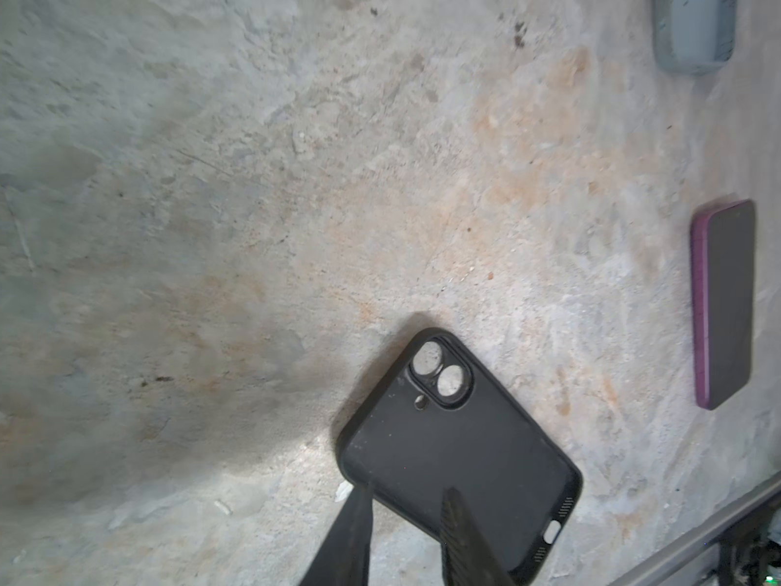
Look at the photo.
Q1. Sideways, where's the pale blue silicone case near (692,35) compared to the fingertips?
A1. Right by 0.191m

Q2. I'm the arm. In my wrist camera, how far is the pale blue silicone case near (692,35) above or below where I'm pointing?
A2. Up by 0.143m

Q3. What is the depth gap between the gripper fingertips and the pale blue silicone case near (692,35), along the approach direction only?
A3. 0.205m

